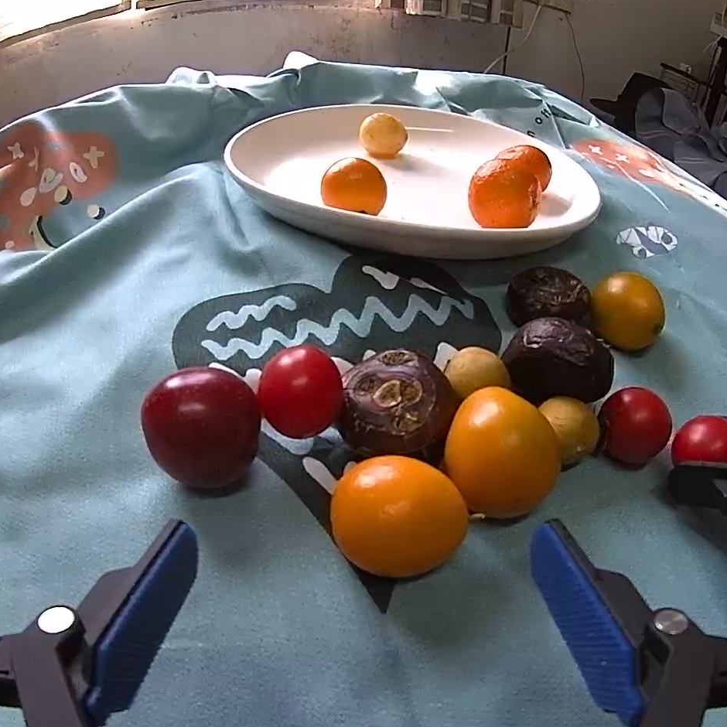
Operator: In OpenGL-style texture coordinates with v = 0 at the bottom of the image, which has the greater v, the red tomato at pixel (300, 383) or the orange fruit at pixel (399, 516)?
Robot: the red tomato
Operator: If a banner gradually covered the image from the top down, which of the orange fruit at pixel (399, 516) or the red tomato at pixel (300, 383) would be hidden first?
Robot: the red tomato
